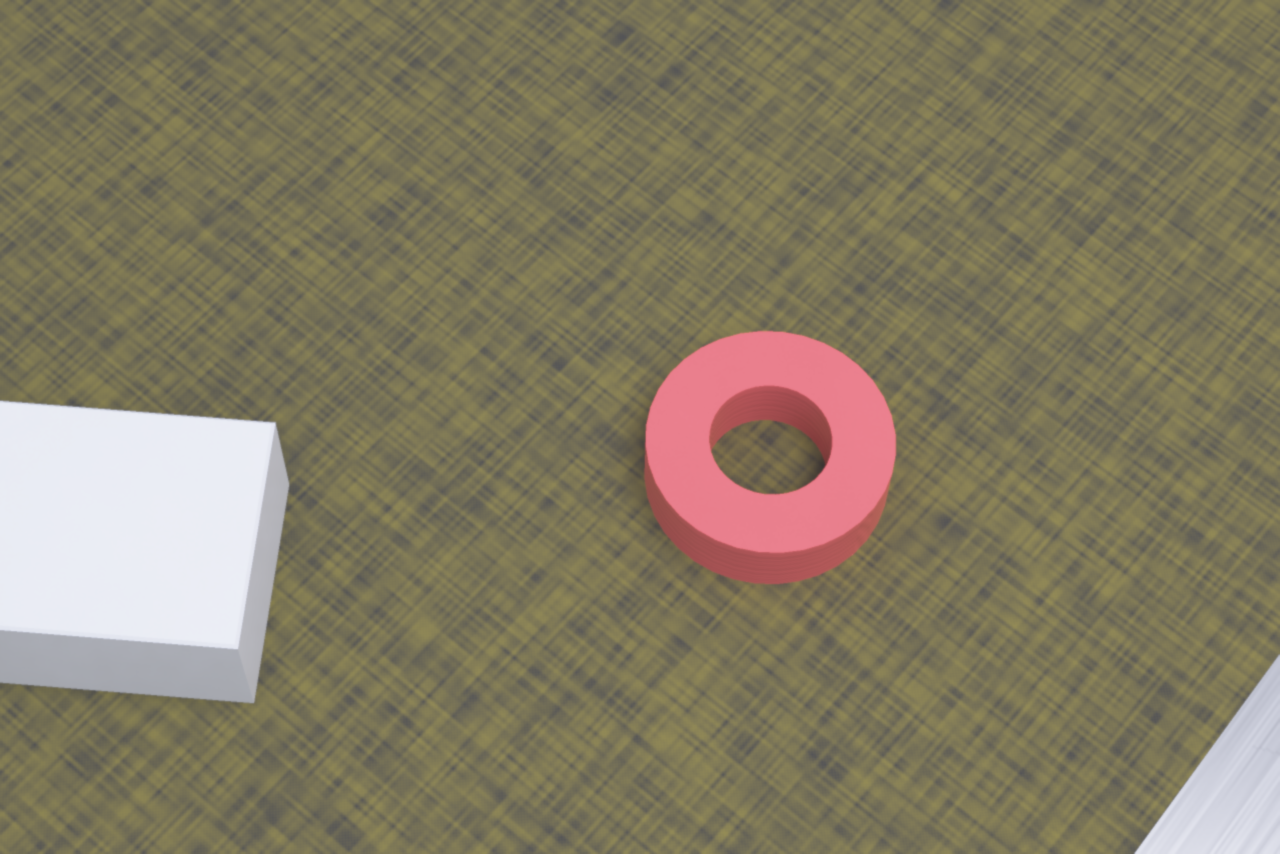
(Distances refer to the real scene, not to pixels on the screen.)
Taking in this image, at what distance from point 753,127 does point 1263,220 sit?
0.478 ft

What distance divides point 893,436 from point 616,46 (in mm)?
156

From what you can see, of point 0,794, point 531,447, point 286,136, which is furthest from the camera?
point 286,136

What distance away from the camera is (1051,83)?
0.753 meters

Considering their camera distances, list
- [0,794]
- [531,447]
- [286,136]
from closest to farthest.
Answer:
[0,794] < [531,447] < [286,136]

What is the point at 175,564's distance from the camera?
637mm

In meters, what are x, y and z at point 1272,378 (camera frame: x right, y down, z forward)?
(0.172, -0.013, 0.709)

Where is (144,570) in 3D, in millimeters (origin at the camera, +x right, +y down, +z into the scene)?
(-121, 35, 636)

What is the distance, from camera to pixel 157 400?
27.54 inches

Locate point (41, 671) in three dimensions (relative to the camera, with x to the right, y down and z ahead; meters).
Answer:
(-0.149, 0.061, 0.651)

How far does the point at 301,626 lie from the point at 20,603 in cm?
7.4

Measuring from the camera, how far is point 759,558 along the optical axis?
0.664 metres

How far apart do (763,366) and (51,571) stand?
190 millimetres

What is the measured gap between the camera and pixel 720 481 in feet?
2.196

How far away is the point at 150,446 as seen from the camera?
652 millimetres

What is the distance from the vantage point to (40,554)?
638mm

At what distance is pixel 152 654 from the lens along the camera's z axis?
635 mm

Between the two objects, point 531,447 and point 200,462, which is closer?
point 200,462

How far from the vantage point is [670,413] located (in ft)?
2.226

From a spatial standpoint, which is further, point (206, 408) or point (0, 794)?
point (206, 408)

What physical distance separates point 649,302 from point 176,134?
14.4cm

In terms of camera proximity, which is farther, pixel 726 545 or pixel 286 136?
pixel 286 136

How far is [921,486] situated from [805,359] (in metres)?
0.046
